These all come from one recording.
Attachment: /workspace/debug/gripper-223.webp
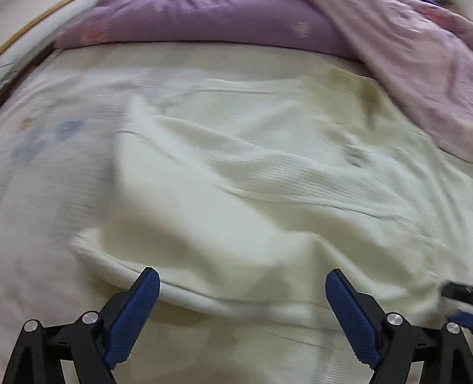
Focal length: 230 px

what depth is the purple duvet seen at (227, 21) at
14.8 inches
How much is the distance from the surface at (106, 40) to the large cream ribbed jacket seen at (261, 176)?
21.8 inches
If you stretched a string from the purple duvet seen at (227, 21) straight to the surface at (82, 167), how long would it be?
14.9 inches
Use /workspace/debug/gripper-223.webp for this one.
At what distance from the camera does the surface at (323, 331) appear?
6.8 inches
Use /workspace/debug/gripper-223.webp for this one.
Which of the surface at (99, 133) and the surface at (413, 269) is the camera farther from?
the surface at (99, 133)
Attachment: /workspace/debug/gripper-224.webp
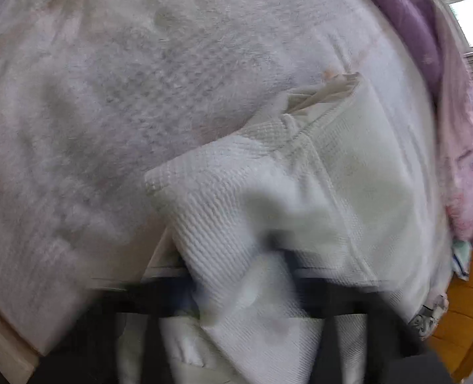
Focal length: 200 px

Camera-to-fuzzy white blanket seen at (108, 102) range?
4.5 inches
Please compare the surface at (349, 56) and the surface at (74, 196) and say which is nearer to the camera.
the surface at (74, 196)
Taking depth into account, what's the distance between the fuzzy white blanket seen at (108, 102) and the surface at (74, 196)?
2.8 inches
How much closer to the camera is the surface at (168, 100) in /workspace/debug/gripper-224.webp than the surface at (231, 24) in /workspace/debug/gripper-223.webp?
9.8 inches
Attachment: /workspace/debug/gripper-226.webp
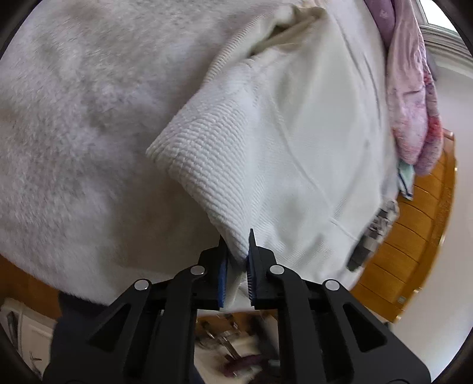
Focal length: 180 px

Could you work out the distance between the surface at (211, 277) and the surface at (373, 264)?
59.2 inches
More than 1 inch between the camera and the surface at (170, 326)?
yes
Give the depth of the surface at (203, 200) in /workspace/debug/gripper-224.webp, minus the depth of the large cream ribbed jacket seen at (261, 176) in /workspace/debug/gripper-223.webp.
-6.5 inches
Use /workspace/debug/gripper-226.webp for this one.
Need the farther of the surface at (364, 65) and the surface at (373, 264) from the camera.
the surface at (373, 264)
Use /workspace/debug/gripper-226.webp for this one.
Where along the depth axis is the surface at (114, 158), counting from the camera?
5.0 inches
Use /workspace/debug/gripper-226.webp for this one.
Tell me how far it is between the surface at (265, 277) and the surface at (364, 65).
20.3 inches
